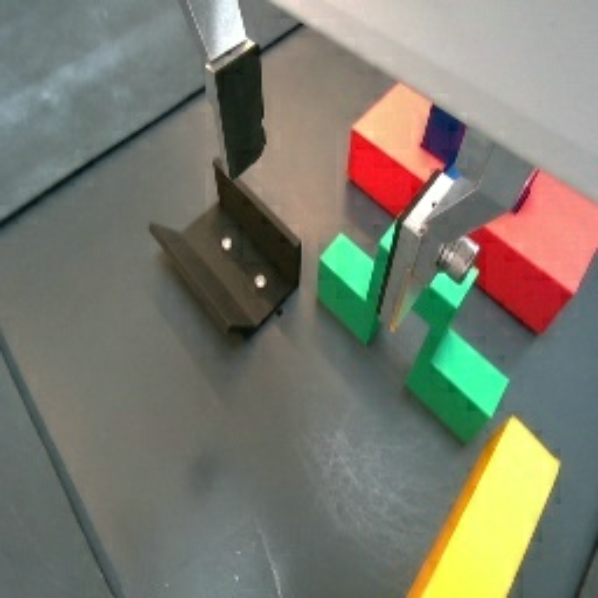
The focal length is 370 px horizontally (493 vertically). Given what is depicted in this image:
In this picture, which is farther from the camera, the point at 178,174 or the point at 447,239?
the point at 178,174

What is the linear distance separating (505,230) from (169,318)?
1.023 ft

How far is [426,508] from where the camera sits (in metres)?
0.27

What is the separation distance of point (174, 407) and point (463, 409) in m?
0.23

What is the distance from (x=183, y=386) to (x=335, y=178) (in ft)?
0.80

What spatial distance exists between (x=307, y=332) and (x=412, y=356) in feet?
0.32

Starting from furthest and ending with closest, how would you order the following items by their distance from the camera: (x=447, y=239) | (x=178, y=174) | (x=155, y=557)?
(x=178, y=174) > (x=155, y=557) > (x=447, y=239)

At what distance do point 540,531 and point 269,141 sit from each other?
0.40m

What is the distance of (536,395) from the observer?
0.31m

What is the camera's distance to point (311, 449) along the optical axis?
0.29m

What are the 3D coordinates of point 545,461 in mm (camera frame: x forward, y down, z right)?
(251, 85, 176)

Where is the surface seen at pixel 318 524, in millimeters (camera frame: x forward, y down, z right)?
(268, 125, 20)

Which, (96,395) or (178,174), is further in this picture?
(178,174)

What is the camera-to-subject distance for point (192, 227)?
383mm

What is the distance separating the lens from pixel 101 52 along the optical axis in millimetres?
434

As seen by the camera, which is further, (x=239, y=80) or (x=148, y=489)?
(x=148, y=489)

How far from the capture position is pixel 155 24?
46.3cm

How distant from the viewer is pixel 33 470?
26.7 cm

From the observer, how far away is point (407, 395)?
1.021 ft

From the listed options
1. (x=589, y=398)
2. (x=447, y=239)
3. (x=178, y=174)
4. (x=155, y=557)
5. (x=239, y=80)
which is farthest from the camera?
(x=178, y=174)

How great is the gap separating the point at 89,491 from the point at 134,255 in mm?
176

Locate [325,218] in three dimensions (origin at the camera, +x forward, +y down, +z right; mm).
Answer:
(399, -66, 37)

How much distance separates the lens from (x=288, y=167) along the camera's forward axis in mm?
436
